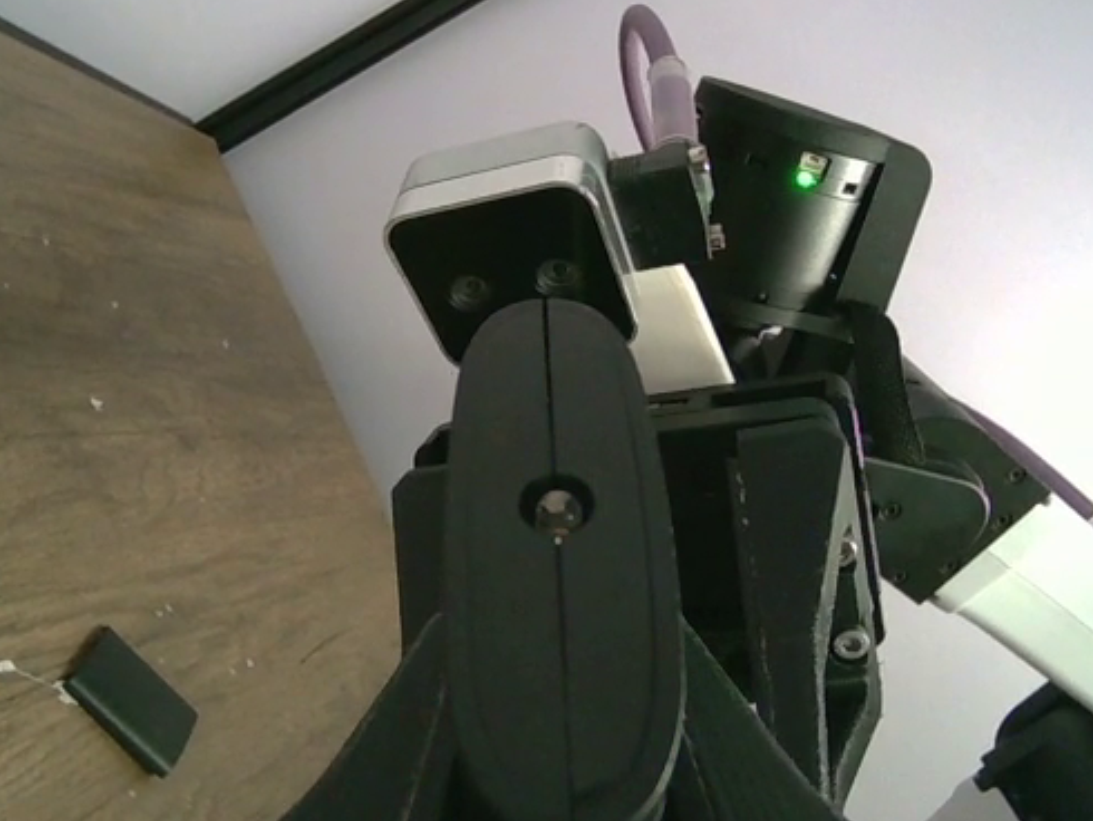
will need to grip the remote, how wide is it
(Unit: cm) A rough figure will do. Answer in a sentence.
Answer:
The estimated width of the remote is 4 cm.
length the remote please
(Unit: cm) A rough figure will do. Answer in a sentence.
Answer:
The real-world length of the remote comes to approximately 6 cm.
